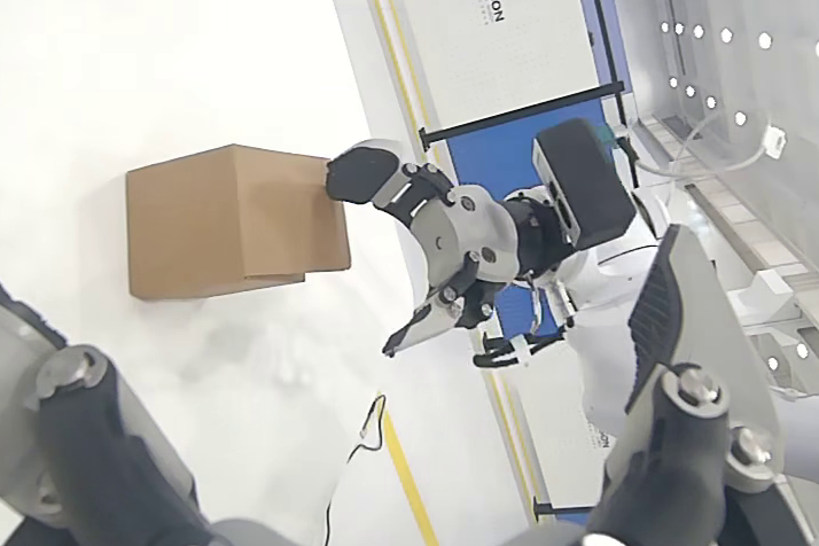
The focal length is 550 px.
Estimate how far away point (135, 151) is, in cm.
36.1
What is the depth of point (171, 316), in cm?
36.5
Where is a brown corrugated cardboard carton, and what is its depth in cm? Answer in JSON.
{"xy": [233, 218], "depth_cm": 31.1}
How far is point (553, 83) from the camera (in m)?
2.925
